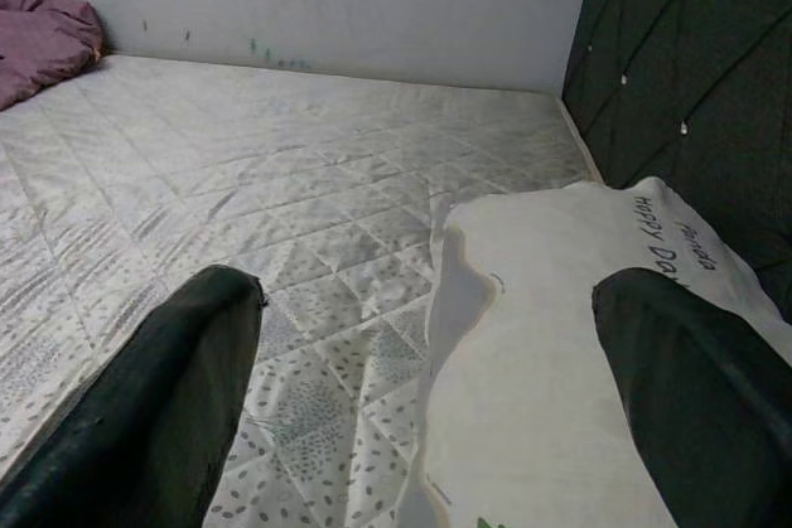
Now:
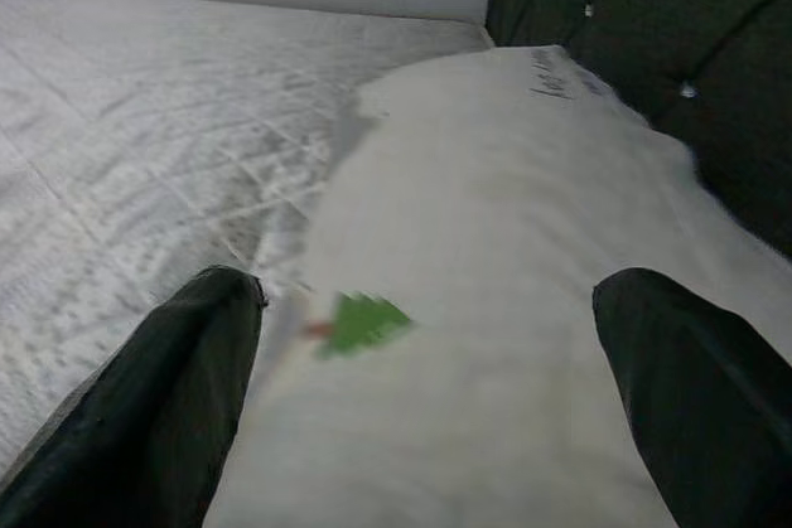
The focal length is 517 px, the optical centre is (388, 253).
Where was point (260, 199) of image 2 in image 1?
[360, 318]
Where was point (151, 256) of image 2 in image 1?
[269, 387]
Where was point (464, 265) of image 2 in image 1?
[602, 512]
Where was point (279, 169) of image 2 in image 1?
[375, 282]
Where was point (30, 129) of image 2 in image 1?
[152, 232]
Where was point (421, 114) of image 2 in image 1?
[536, 291]
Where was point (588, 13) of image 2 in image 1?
[684, 131]
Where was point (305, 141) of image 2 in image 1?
[397, 247]
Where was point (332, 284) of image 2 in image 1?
[470, 499]
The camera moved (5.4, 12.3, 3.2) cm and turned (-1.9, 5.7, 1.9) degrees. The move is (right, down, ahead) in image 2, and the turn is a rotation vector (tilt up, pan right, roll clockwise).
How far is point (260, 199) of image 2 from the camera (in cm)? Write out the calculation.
Same point in image 1: (360, 318)
Lens distortion: small
With the camera's turn undone = (360, 318) rotated by (1.9, -5.7, -1.9) degrees = (310, 303)
Shift in y = 303 - 199 = 104 px
Pixels from centre = 303 - 253 = 50 px
Depth = (focal length · move down - pixels from centre · move ahead) / shift = (517 · 12.3 - 50 · 3.2) / 104 = (6359.1 - 160) / 104 = 6199.1 / 104 = 59.6 cm
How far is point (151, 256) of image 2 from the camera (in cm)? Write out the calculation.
Same point in image 1: (269, 387)
Lens distortion: small
With the camera's turn undone = (269, 387) rotated by (1.9, -5.7, -1.9) degrees = (219, 377)
Shift in y = 377 - 256 = 121 px
Pixels from centre = 377 - 253 = 124 px
Depth = (focal length · move down - pixels from centre · move ahead) / shift = (517 · 12.3 - 124 · 3.2) / 121 = (6359.1 - 396.8) / 121 = 5962.3 / 121 = 49.3 cm
